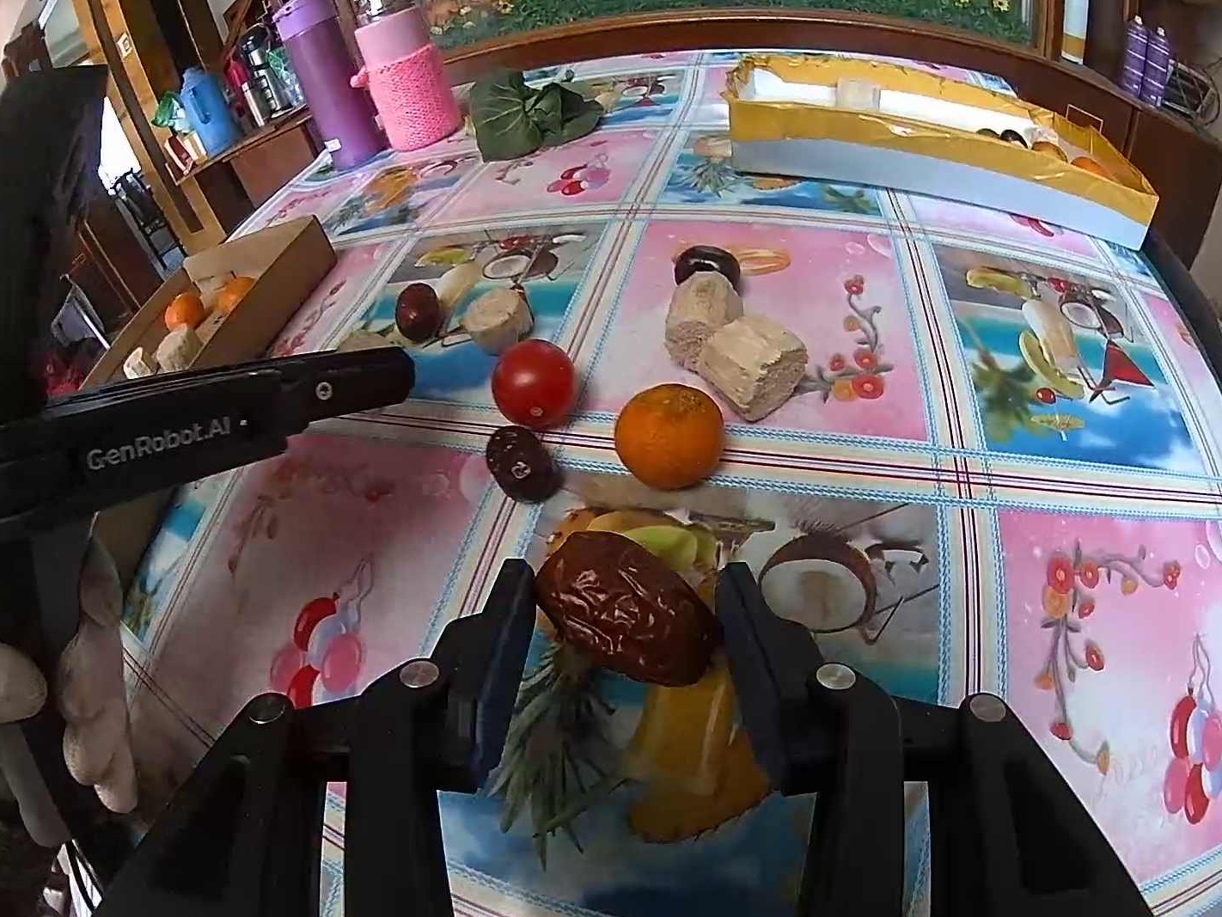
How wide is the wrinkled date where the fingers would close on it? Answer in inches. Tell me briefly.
Best guess: 1.1in.
